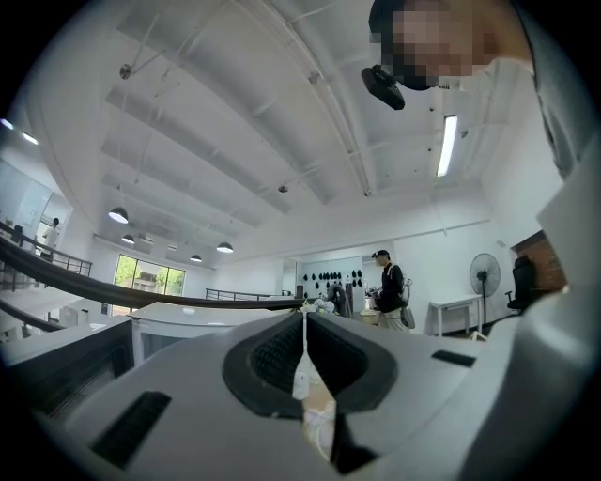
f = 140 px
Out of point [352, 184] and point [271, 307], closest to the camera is point [271, 307].
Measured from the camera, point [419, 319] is 2.18 metres away.
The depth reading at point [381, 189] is 3.22 metres.
